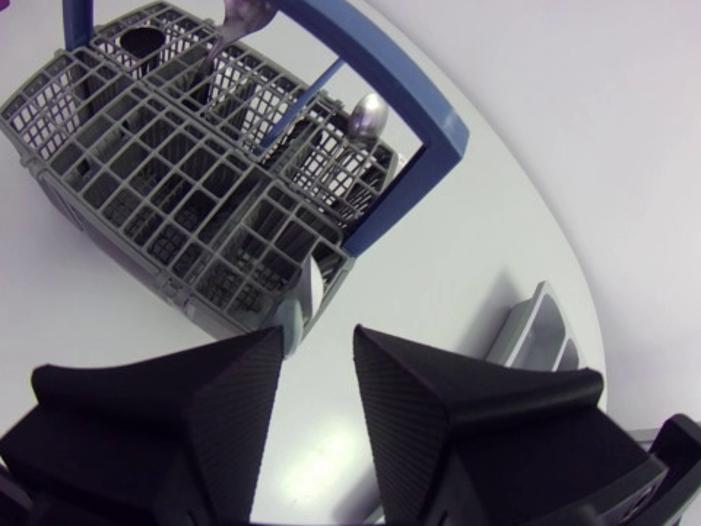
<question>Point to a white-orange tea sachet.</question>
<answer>No white-orange tea sachet in view, so I can't say.</answer>
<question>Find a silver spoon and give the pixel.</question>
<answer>(367, 113)</answer>
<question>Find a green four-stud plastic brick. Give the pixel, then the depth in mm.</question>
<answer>I can't find the green four-stud plastic brick in this picture.</answer>
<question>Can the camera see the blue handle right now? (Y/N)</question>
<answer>Y</answer>
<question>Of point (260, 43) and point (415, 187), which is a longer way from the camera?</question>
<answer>Probably point (260, 43).</answer>
